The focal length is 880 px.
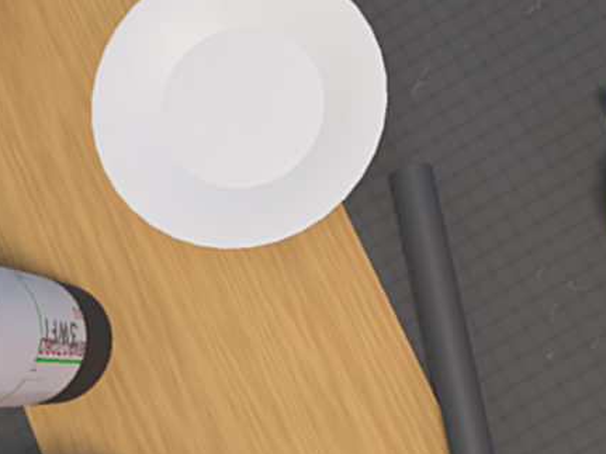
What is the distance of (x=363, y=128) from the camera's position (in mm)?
531

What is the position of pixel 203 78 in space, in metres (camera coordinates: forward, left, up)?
(0.568, 0.063, 0.095)

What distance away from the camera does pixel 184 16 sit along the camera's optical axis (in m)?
0.570

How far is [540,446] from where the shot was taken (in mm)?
497

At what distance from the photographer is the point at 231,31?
57.0 cm

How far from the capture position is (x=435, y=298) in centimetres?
49.6

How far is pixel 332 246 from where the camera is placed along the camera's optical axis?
53.8 cm

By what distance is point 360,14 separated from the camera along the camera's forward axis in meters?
0.541

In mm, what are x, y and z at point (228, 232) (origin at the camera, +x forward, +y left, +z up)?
(535, 45, -3)

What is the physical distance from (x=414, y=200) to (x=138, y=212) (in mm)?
169

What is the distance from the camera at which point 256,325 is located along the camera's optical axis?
0.538 m

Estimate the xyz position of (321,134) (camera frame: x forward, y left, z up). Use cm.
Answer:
(54.6, -1.1, 5.7)

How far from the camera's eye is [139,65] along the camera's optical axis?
56.9cm
